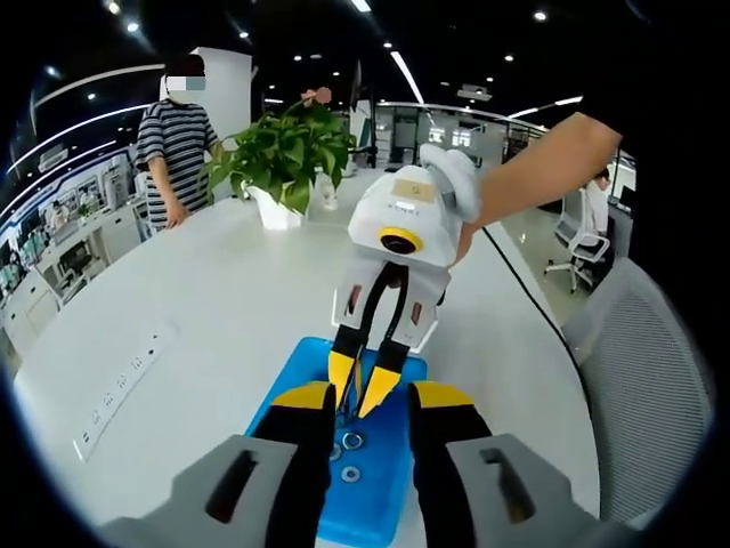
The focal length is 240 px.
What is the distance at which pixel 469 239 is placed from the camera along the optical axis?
0.217 metres

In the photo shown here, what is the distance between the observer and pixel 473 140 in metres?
4.466

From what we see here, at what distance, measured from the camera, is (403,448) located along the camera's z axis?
174 mm

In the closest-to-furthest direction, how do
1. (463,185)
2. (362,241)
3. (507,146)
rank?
(463,185) → (362,241) → (507,146)

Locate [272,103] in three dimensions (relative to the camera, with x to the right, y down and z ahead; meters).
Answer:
(-1.801, -3.196, 3.369)

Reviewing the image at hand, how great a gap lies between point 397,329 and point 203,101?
11.602 feet

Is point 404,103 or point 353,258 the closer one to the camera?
point 353,258

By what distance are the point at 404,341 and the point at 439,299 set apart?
42 millimetres

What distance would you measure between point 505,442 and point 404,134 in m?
5.850

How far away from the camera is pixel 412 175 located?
138 mm

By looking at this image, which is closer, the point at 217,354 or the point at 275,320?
the point at 217,354

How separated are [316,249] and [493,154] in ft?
18.433

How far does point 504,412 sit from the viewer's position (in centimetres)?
19.3

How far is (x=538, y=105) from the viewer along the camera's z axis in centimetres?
328.9

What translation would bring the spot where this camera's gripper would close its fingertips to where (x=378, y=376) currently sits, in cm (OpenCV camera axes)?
(0.3, 1.6, 5.1)

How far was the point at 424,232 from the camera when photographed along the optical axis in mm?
131

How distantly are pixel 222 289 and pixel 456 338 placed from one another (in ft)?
1.273

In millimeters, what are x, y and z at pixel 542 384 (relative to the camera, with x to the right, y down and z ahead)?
(211, 133, 214)

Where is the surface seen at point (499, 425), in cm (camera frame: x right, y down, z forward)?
(13.2, 15.2, 18.2)

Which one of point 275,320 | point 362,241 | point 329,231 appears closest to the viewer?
point 362,241

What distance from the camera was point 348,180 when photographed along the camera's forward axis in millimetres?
1170

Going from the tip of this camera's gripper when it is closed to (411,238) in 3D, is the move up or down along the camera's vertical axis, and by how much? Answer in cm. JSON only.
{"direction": "up", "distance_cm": 8.0}

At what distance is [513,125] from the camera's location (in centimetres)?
400.8

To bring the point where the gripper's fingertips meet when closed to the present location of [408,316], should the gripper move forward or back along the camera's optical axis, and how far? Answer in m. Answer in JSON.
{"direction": "forward", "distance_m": 0.063}

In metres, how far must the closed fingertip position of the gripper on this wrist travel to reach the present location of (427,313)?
0.080

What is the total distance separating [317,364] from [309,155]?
453 millimetres

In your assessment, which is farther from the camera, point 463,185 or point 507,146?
point 507,146
